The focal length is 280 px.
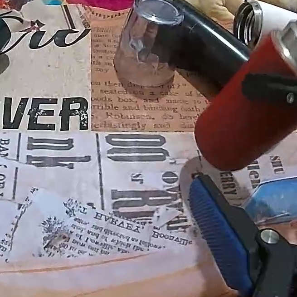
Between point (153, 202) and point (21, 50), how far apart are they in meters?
0.242

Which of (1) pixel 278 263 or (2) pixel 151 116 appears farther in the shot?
(2) pixel 151 116

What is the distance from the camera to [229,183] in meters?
0.271

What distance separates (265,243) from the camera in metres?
0.082

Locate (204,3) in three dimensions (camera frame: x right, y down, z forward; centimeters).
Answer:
(15.6, -35.4, 62.7)

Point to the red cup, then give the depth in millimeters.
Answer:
[250,107], 170 millimeters

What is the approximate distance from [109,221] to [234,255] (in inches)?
6.09

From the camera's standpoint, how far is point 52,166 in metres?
0.239

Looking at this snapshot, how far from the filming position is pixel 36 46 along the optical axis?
31.5 cm

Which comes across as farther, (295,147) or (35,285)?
(295,147)

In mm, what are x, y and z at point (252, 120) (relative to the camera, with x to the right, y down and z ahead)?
(68, -16, 173)

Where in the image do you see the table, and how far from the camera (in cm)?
(46,157), 24.1 cm

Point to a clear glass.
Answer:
[148, 44]

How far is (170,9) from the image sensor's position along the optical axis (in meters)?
0.266

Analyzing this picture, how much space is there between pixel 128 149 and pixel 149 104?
63mm

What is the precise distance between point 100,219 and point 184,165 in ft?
0.317

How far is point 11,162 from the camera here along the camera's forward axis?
230 mm

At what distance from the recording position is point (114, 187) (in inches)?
9.53

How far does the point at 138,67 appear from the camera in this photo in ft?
0.962

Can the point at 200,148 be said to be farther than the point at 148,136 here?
No
